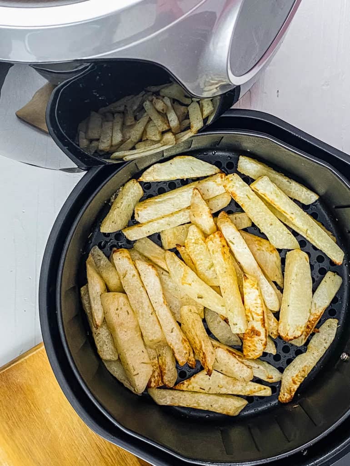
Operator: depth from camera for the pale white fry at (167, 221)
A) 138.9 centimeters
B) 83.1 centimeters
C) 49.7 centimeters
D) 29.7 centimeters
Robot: C) 49.7 centimeters
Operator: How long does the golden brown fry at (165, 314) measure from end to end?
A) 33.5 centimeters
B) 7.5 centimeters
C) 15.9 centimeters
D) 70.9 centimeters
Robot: B) 7.5 centimeters
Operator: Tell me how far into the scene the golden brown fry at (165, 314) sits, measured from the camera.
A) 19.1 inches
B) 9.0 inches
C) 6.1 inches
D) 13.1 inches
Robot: A) 19.1 inches
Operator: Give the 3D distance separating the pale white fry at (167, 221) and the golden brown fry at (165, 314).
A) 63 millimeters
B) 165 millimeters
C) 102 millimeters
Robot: A) 63 millimeters
